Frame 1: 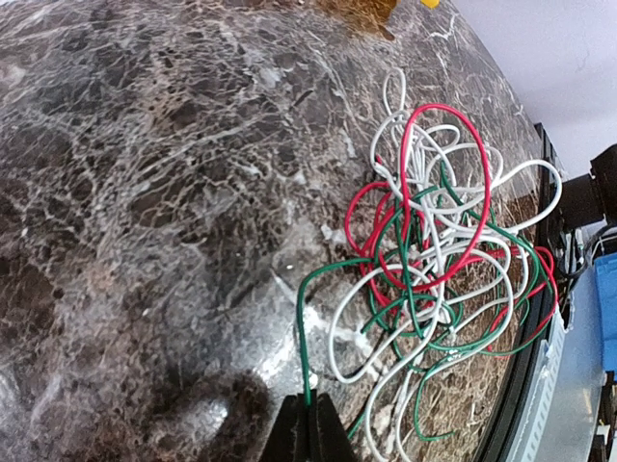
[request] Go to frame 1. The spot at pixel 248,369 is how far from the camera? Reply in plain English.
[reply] 0.104 m from the camera.
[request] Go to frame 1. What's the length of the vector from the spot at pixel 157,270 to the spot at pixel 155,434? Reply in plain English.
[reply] 0.052 m
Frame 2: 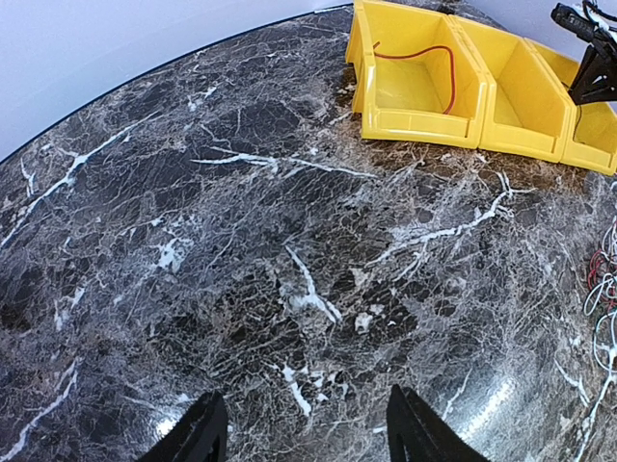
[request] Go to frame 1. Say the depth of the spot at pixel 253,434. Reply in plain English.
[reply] The camera is 0.098 m from the spot at pixel 253,434.
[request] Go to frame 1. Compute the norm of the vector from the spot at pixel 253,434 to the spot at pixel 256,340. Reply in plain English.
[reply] Estimated: 0.034 m.
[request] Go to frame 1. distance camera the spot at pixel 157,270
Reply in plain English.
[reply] Estimated at 0.096 m.
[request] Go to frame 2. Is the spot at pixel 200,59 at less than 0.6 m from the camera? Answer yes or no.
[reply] Yes.
